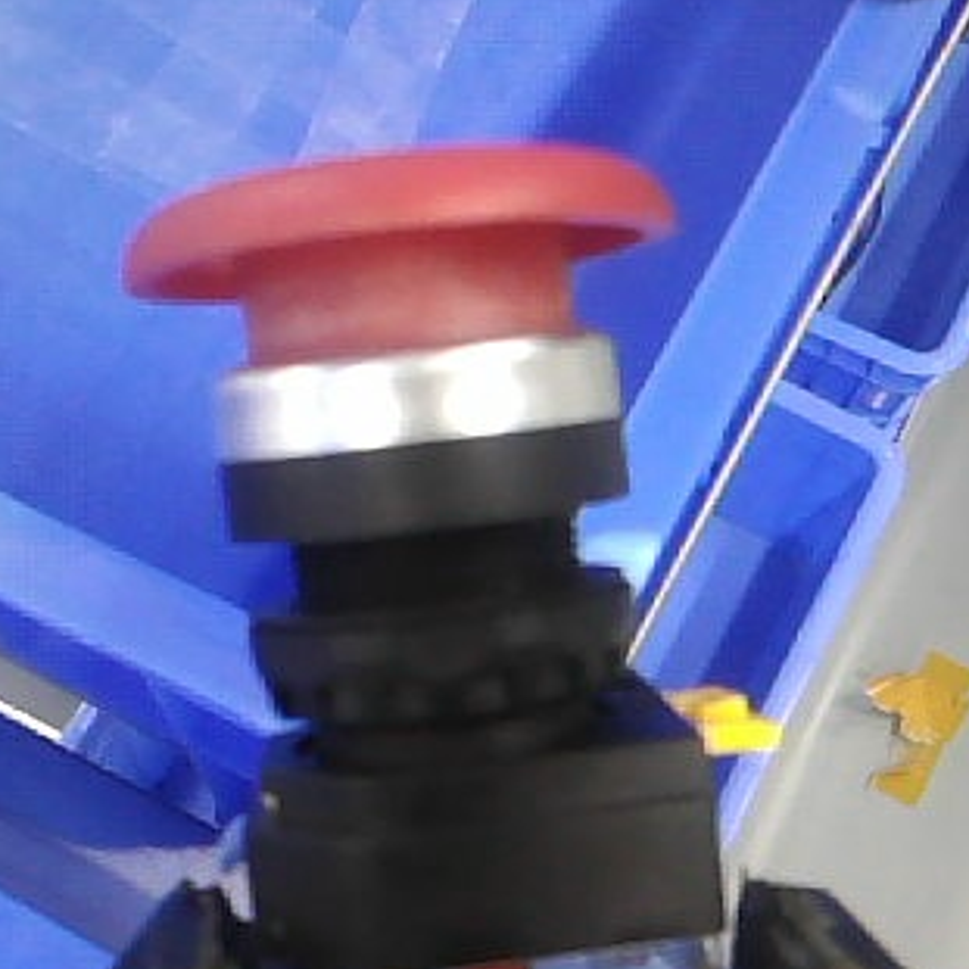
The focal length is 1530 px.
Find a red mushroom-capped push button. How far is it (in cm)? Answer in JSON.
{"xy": [440, 247], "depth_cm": 9.7}
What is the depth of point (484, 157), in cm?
9.4
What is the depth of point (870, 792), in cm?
126.4
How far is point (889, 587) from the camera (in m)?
1.329
